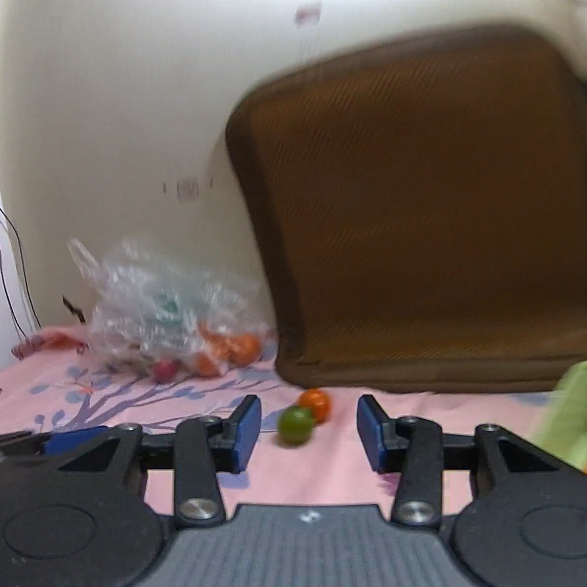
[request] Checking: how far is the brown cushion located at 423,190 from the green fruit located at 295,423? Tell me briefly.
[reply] Straight line: 24.1 cm.
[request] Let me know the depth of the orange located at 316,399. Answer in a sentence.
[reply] The orange located at 316,399 sits about 29.5 cm away.
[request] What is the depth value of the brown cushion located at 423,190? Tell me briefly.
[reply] About 32.3 cm from the camera.
